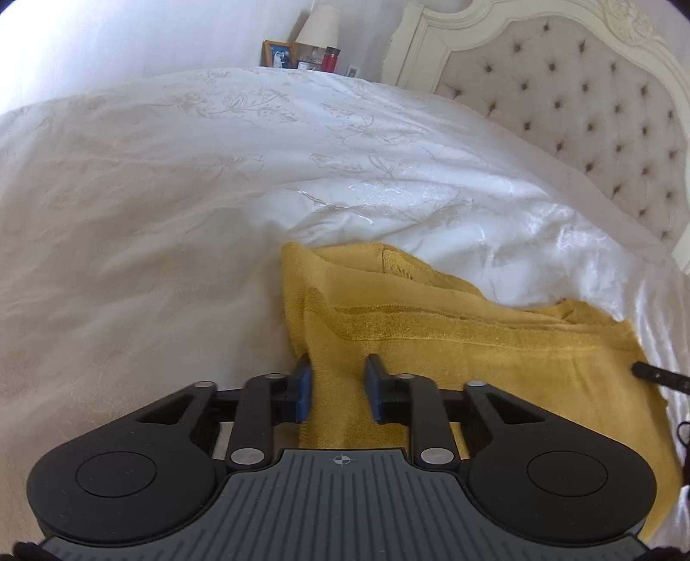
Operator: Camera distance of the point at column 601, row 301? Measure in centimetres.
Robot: 36.0 centimetres
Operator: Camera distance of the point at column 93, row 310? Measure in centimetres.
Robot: 13.6 centimetres
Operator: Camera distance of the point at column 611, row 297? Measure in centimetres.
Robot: 38.5 centimetres
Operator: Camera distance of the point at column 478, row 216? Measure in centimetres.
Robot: 35.6 centimetres
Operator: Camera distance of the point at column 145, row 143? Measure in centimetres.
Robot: 26.6 centimetres
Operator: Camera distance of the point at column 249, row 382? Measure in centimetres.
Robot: 9.6 centimetres
